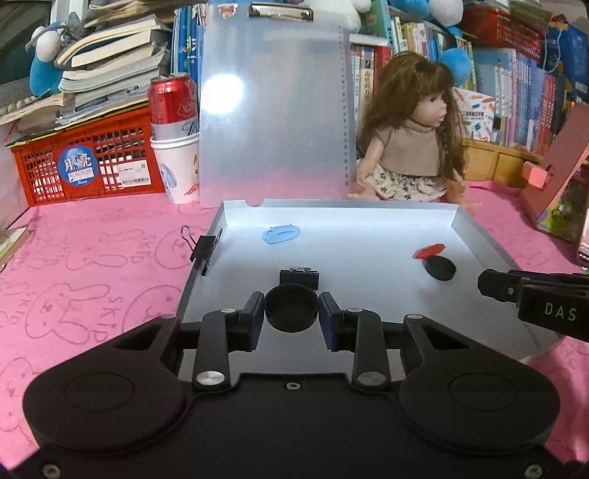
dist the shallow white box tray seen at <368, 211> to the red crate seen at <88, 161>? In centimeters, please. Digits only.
45.9
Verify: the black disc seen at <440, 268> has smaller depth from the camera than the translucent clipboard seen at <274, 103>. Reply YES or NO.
YES
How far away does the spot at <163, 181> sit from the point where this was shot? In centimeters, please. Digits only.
35.8
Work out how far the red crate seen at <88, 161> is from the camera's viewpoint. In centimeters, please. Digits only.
37.2
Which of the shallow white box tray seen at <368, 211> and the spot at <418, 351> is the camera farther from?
shallow white box tray seen at <368, 211>
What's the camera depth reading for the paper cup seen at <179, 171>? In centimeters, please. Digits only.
34.6
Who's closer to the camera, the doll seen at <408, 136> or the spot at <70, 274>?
spot at <70, 274>
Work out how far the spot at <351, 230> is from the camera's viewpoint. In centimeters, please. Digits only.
30.6
